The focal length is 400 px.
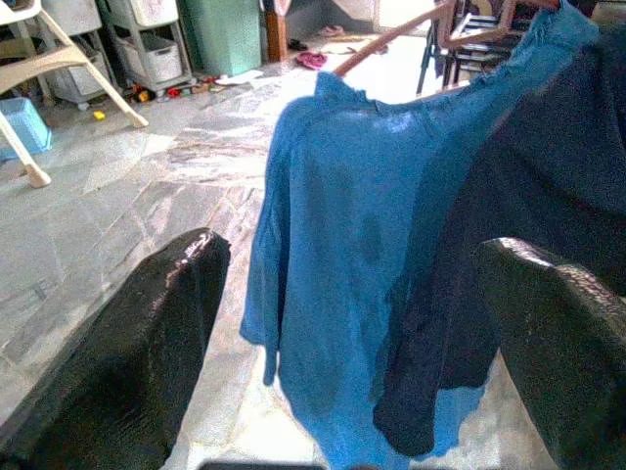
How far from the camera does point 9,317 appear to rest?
1037 mm

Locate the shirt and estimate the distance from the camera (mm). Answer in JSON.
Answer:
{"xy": [352, 196], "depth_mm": 320}

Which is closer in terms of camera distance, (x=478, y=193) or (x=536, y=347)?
(x=536, y=347)

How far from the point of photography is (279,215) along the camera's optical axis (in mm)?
330

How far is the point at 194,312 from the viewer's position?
0.080 metres

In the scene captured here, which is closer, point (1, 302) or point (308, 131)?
point (308, 131)

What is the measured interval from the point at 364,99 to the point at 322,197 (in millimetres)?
82

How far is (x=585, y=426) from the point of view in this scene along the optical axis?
66 millimetres

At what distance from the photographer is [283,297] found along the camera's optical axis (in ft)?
1.246

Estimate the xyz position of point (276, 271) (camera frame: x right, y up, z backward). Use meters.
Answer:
(-0.034, -0.038, -0.360)

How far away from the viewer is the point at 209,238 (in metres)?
0.094

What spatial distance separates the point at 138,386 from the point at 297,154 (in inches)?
9.93

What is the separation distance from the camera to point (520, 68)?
0.335 metres

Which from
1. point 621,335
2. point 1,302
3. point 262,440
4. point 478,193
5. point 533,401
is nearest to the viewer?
point 621,335

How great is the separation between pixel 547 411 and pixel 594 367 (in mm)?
18

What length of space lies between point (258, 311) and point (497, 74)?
0.311 meters

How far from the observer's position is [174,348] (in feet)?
0.237

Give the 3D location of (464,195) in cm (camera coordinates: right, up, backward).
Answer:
(11.3, 2.6, -29.7)
